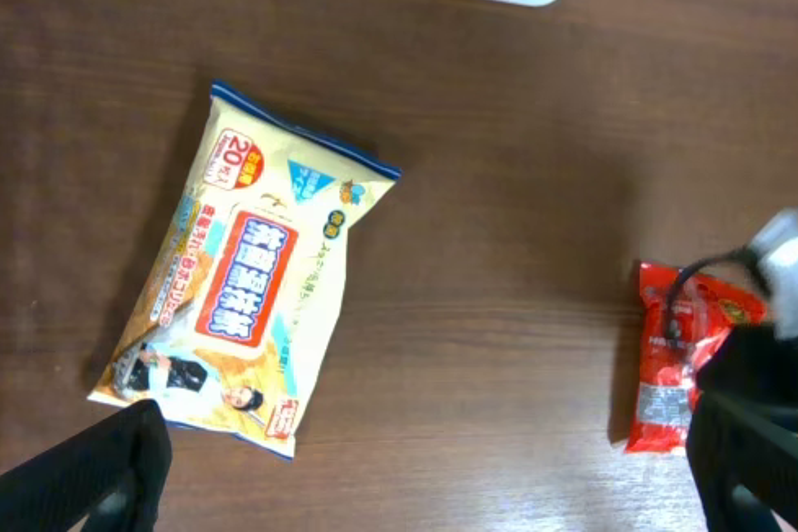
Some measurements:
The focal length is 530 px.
gripper has to go left to reach the red crinkly plastic snack packet near [715, 305]?

no

Going 0.2 m along the direction the fingers point: short of the red crinkly plastic snack packet near [715, 305] still?

yes

